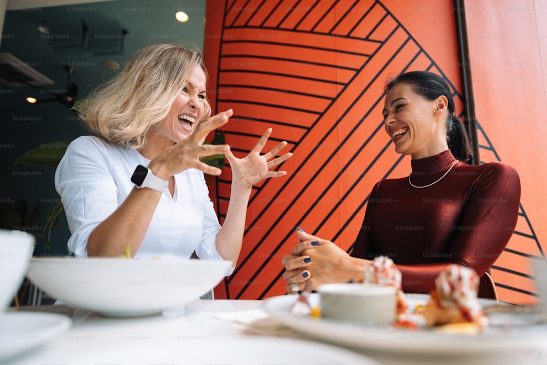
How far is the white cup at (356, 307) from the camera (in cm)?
43.2
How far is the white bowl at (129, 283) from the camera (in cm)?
50.9
